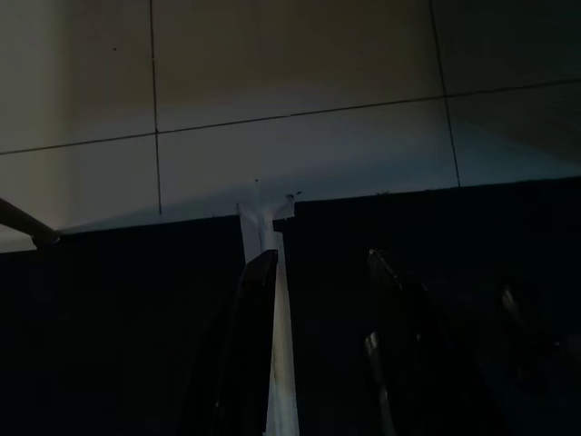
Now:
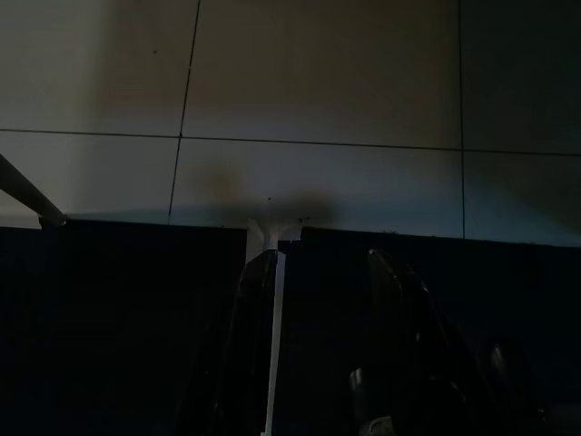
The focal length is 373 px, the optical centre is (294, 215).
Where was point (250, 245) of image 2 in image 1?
[244, 231]
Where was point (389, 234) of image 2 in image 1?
[383, 195]
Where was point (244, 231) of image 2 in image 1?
[236, 217]
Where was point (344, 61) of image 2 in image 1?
[310, 24]
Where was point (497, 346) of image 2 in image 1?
[506, 289]
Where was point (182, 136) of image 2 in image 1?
[159, 132]
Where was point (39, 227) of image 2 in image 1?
[34, 248]
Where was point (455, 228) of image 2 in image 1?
[449, 177]
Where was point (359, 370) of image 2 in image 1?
[373, 334]
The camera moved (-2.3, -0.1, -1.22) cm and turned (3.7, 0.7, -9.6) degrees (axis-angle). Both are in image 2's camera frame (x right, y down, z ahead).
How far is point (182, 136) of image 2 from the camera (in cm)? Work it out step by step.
In image 1: (159, 132)
Lens distortion: small
With the camera's turn undone = (159, 132) rotated by (-3.7, -0.7, 9.6) degrees = (169, 135)
Disparity in x = 169 - 182 = -13 px
Pixels from centre = 169 - 294 = -125 px
Depth = (focal length * move right - pixels from centre * move ahead) / disparity = (373 * (-2.3) - (-125) * (-1.22)) / (-13) = (-857.9 - 152.5) / (-13) = -1010.4 / (-13) = 77.7 cm
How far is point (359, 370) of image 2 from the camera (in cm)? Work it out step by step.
In image 1: (373, 334)
Lens distortion: small
With the camera's turn undone = (373, 334) rotated by (-3.7, -0.7, 9.6) degrees = (347, 372)
Disparity in x = 347 - 359 = -12 px
Pixels from centre = 347 - 294 = 53 px
Depth = (focal length * move right - pixels from centre * move ahead) / disparity = (373 * (-2.3) - 53 * (-1.22)) / (-12) = (-857.9 - (-64.66)) / (-12) = -793.24 / (-12) = 66.1 cm
